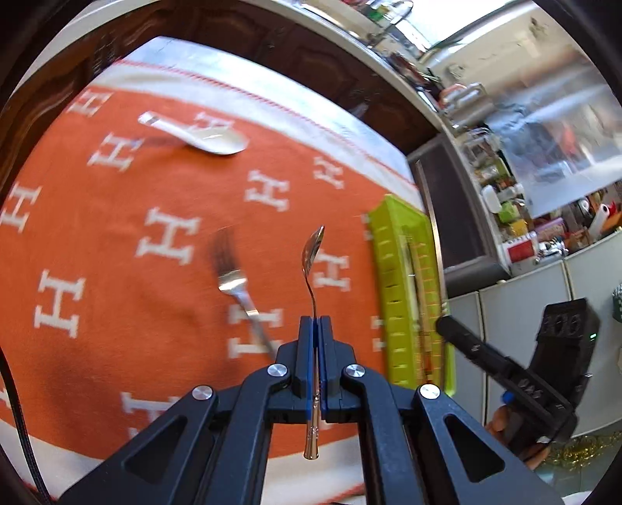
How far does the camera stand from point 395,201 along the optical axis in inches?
12.99

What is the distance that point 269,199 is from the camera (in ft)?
0.82

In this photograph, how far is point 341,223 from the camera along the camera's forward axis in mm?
307

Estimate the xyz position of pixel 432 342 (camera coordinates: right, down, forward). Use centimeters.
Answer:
(19.2, 12.4, 32.7)

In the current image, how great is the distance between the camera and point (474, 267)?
0.66 meters

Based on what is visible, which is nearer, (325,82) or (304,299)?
(304,299)

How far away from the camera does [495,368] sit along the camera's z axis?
11.4 centimetres

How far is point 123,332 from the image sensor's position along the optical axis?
5.16 inches

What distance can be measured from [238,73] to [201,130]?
0.656ft

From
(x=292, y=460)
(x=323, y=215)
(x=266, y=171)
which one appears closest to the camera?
(x=292, y=460)

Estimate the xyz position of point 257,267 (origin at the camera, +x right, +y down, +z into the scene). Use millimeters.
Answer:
(-48, 3, 218)

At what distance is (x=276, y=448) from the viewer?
0.17 meters

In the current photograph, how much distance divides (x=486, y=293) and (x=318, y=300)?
0.68 meters

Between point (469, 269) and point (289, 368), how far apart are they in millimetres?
801

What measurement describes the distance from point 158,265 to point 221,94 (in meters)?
0.26

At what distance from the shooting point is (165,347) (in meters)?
0.15

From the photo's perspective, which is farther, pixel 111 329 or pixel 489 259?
pixel 489 259
